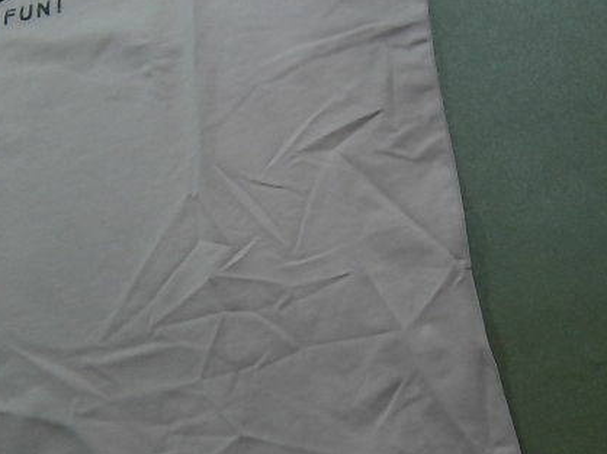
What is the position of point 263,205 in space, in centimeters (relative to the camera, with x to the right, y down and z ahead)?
(-1.7, -0.9, 29.6)

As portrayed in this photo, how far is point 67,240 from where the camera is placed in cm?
31.7

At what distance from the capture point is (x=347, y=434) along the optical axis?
0.830 ft

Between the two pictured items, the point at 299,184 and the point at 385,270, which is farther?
the point at 299,184

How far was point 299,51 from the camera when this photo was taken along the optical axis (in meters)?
0.318

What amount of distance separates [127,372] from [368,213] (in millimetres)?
121

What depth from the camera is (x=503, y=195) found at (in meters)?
0.269

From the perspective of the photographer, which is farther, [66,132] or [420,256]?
[66,132]

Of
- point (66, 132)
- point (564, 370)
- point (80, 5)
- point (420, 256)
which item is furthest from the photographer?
point (80, 5)

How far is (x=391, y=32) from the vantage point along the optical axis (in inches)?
12.14

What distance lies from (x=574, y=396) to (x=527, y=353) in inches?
0.88

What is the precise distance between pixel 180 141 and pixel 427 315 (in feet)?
0.466

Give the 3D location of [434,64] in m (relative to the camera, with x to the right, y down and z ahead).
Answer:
(0.058, -0.072, 0.297)

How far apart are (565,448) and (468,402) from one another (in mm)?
37

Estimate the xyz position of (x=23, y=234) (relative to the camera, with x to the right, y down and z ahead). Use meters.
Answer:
(-0.130, 0.004, 0.325)

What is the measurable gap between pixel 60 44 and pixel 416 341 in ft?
0.788

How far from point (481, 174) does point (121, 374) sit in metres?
0.172

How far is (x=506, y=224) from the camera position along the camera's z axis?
0.868 feet

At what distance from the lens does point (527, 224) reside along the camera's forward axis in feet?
0.860

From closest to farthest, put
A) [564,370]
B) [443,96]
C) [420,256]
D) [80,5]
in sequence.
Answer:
[564,370] < [420,256] < [443,96] < [80,5]

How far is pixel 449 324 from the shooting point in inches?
10.05

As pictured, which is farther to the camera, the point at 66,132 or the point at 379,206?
the point at 66,132

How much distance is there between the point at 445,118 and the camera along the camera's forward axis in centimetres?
28.7
